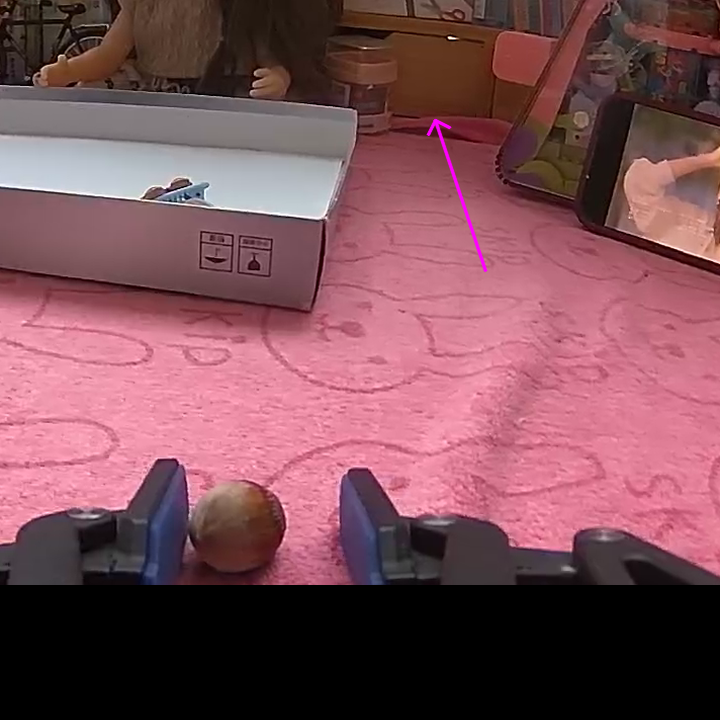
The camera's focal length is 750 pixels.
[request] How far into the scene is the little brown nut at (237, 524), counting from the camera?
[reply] 15.1 centimetres
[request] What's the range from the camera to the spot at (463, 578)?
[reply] 8.2 centimetres
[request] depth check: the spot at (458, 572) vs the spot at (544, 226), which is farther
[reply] the spot at (544, 226)
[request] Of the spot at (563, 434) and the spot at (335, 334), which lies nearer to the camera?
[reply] the spot at (563, 434)
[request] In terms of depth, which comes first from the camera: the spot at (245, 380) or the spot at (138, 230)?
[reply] the spot at (245, 380)
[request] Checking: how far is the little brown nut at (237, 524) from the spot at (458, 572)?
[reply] 7.9 centimetres
